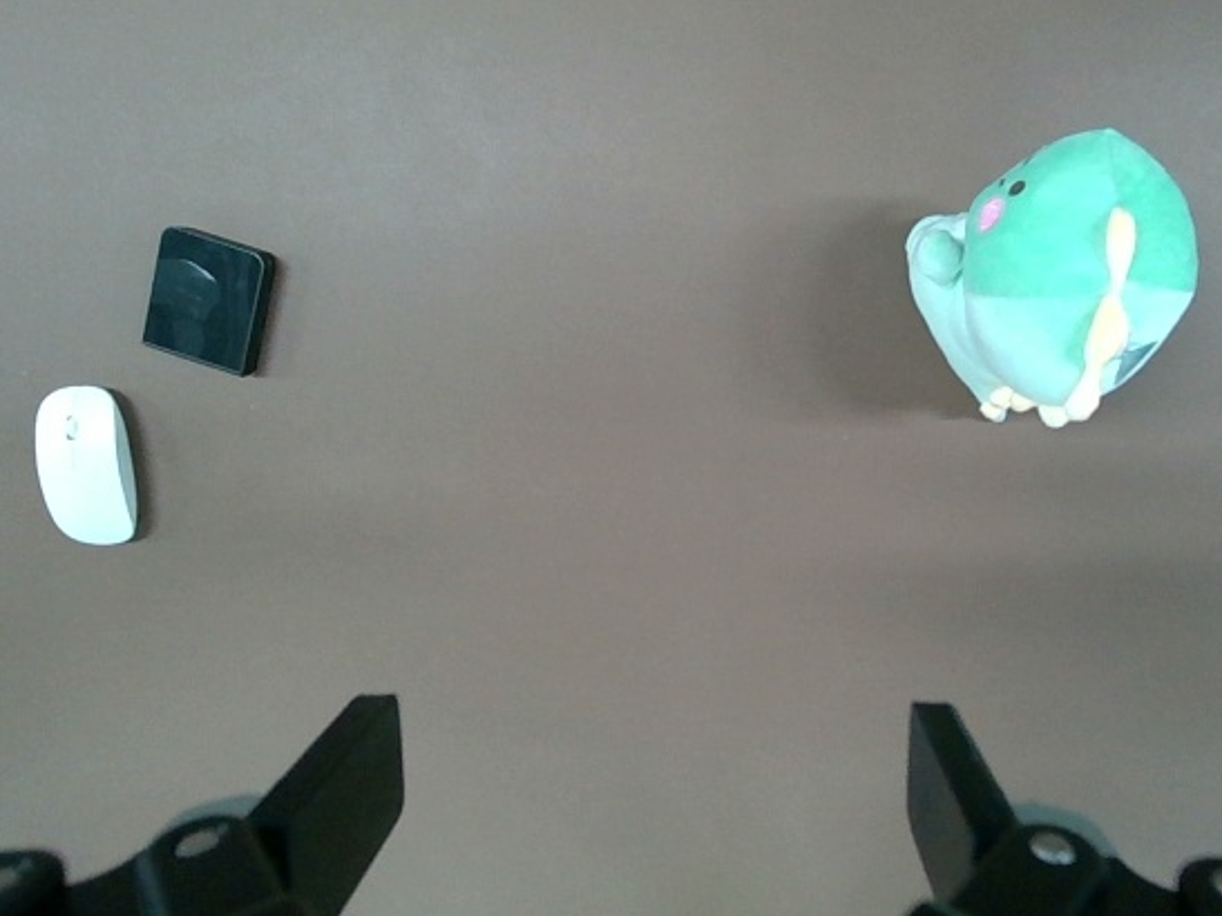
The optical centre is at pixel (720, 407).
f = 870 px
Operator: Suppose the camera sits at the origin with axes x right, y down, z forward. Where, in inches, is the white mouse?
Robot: (-17.2, 0.8, 23.0)
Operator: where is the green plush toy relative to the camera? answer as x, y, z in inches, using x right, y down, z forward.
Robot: (5.8, -2.0, 15.0)
